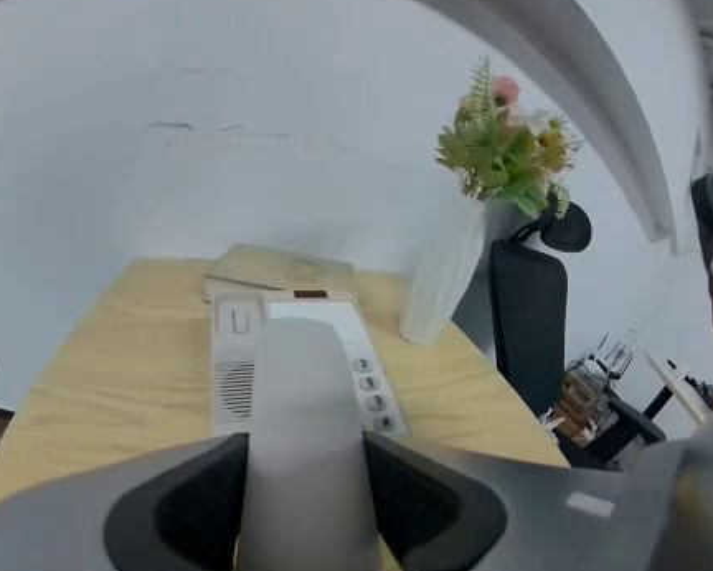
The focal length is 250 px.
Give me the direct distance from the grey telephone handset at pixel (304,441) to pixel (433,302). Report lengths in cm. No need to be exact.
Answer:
28 cm
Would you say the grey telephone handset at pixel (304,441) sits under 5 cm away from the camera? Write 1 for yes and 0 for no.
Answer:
0
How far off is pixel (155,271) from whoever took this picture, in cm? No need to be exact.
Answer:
36 cm
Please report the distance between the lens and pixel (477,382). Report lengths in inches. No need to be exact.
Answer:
13 in
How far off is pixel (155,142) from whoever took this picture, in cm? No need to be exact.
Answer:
32 cm
